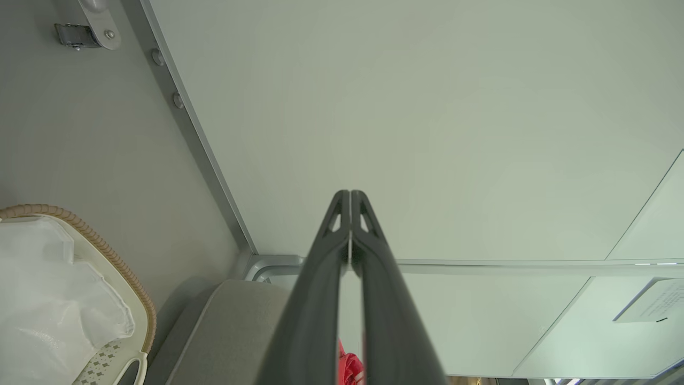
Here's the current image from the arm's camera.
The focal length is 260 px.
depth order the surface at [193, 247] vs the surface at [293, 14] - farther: The surface at [193, 247].
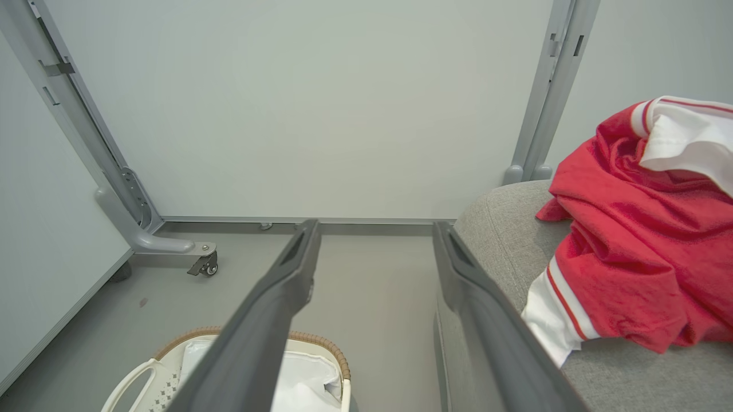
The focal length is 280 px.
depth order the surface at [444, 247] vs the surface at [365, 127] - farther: The surface at [365, 127].
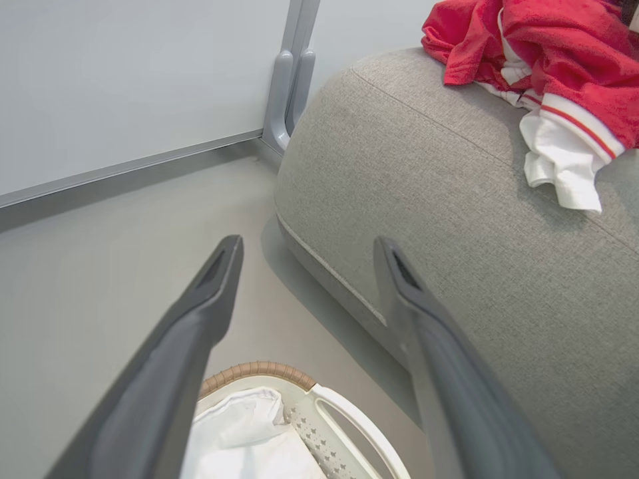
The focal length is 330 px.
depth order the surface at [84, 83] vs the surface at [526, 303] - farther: The surface at [84, 83].
